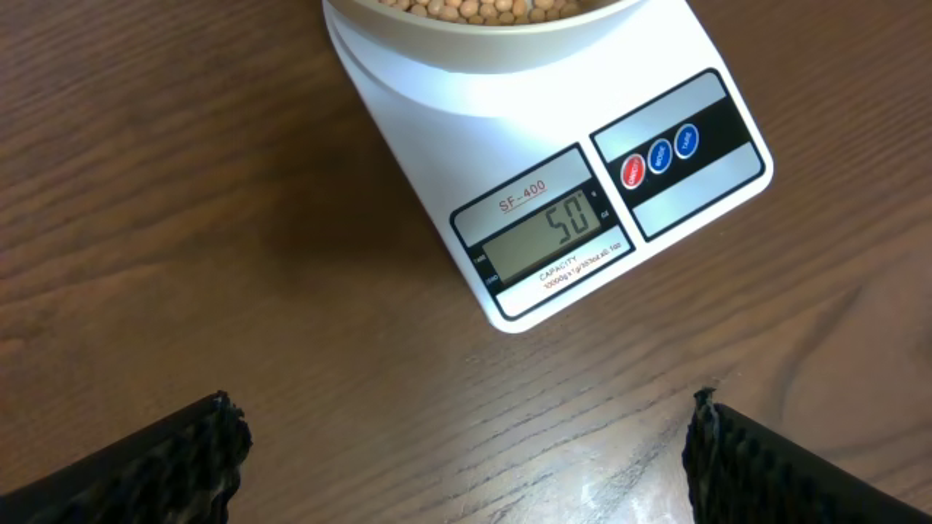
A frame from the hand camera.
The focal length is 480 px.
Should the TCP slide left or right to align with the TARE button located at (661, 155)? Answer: right
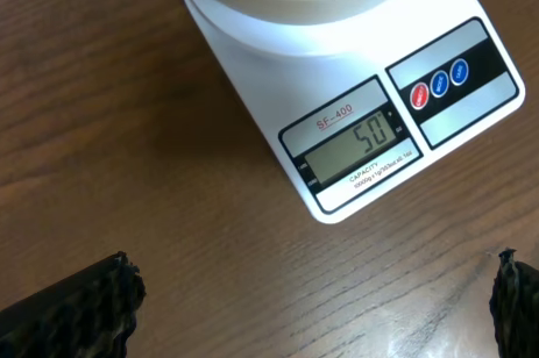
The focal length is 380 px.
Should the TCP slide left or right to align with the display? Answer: right
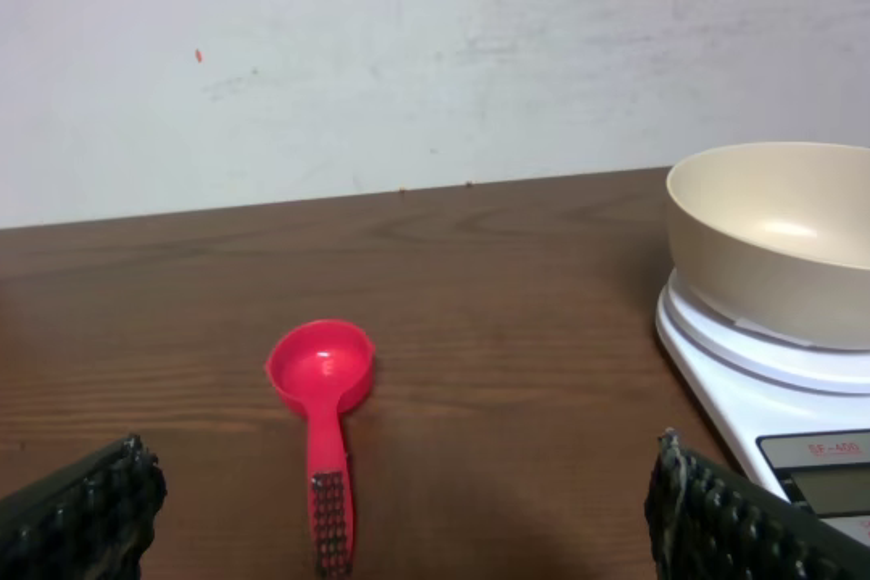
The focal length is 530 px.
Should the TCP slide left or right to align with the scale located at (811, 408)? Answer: right
